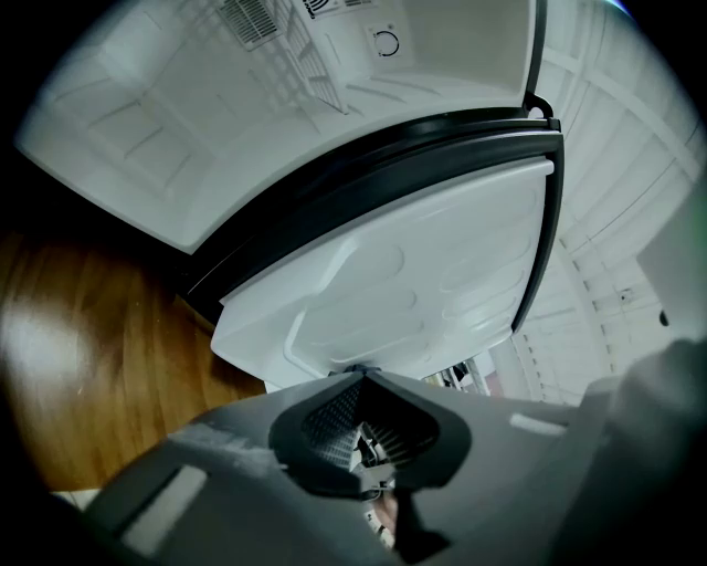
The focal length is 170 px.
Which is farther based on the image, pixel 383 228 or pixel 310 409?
pixel 383 228

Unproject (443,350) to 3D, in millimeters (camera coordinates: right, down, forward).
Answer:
(150, 113, 270)

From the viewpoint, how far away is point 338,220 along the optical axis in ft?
0.381

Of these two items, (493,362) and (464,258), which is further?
(493,362)

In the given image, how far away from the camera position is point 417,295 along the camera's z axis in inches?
7.10

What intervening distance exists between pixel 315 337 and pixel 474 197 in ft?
0.722

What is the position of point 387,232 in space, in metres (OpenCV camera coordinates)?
(0.021, -0.041, 0.121)

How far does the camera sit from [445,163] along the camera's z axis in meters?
0.095

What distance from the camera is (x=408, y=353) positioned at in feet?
0.829

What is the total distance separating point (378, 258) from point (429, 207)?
0.060 meters

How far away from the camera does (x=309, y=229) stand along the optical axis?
0.118 m

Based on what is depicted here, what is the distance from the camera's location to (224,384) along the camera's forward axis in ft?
0.533

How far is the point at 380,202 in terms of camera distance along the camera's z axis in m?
0.111

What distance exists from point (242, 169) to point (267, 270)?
0.331 ft

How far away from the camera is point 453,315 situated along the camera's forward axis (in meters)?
0.212

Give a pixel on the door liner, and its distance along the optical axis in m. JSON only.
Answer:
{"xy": [408, 286], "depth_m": 0.171}

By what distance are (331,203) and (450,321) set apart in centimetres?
21.3

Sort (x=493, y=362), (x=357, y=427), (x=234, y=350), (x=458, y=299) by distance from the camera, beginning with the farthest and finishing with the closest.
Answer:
(x=493, y=362) > (x=458, y=299) > (x=234, y=350) > (x=357, y=427)
